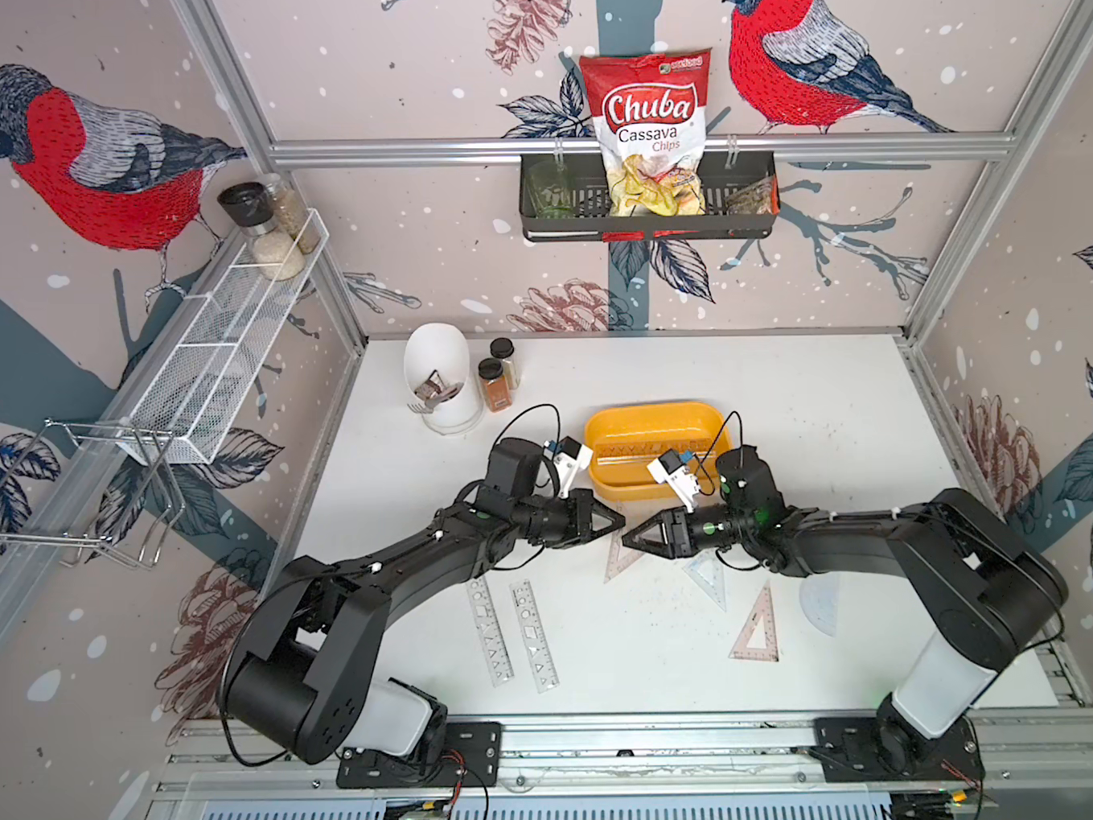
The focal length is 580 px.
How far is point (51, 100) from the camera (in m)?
0.61
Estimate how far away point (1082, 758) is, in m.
0.74
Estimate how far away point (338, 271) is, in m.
1.15
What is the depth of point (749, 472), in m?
0.72
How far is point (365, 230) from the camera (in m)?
1.09
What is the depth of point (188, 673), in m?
0.79
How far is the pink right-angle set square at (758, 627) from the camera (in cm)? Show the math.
Edges: (754, 661), (761, 593)
Real size ≈ 9.4 cm
Size in pixels = sqrt((761 - 754)^2 + (661 - 593)^2) = 68 px
Depth = focal length * real size / size in pixels = 580 * 9.4 / 68 = 80.2 cm
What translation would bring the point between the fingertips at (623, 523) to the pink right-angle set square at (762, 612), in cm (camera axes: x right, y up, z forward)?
20.5, -13.7, 2.4
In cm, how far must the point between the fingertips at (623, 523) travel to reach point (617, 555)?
4.6
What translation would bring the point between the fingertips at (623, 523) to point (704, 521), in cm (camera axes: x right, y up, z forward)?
10.7, 1.4, -5.1
